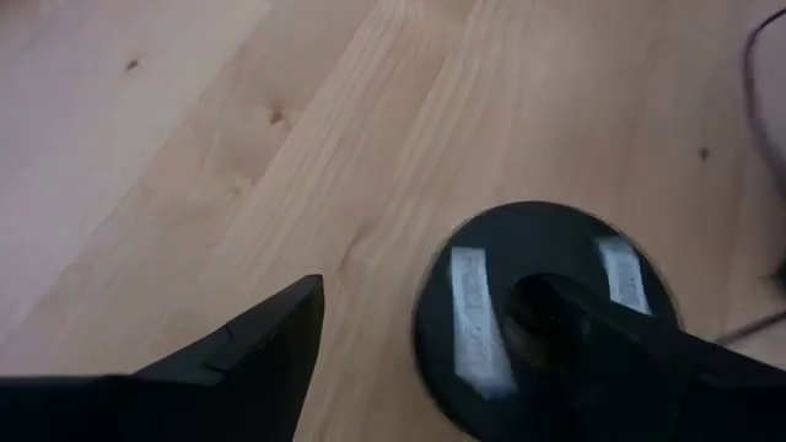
Prompt: Could you tell me how far to the left or right the small round black spool is from the fingers?
Response: 3.0 centimeters to the right

Prompt: how far do I still have to push forward to be even with the small round black spool
Response: 1.0 centimeters

Prompt: What's the end-effector-frame vertical offset between the gripper's line and the small round black spool?
Response: 1.3 centimeters up

